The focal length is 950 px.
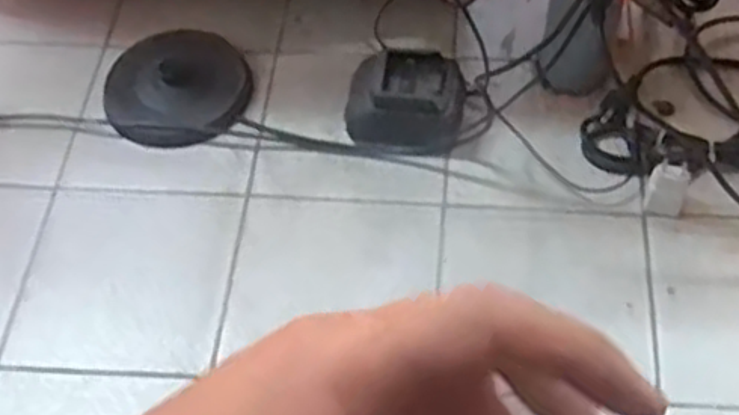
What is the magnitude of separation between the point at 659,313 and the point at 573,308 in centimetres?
7.7

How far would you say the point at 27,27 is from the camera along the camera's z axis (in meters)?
1.127

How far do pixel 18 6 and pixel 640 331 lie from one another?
0.789m

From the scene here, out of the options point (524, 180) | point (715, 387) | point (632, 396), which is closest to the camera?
point (632, 396)

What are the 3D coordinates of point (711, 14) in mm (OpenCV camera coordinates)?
(369, -208, 1012)

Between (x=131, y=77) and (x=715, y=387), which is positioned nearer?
(x=715, y=387)

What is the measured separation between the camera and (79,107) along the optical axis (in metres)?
1.028

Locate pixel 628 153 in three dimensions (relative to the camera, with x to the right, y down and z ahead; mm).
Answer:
(261, -55, 951)

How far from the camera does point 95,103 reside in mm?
1028

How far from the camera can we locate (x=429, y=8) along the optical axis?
1.043 m

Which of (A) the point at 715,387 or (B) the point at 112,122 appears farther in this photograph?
(B) the point at 112,122

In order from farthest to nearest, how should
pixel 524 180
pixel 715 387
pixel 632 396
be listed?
pixel 524 180
pixel 715 387
pixel 632 396

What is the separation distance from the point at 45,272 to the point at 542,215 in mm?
497

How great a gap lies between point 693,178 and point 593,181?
95 mm

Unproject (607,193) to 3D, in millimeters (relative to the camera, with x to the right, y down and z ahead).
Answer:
(235, -13, 936)

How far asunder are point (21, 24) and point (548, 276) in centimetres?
68.0

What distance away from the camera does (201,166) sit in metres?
0.989

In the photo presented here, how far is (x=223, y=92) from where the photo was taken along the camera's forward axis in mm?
1011

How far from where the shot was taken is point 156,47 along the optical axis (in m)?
1.042

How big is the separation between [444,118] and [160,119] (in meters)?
0.300

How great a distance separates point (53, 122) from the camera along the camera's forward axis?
3.353 ft

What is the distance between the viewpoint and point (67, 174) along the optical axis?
0.995 meters

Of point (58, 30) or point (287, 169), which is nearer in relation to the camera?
point (287, 169)
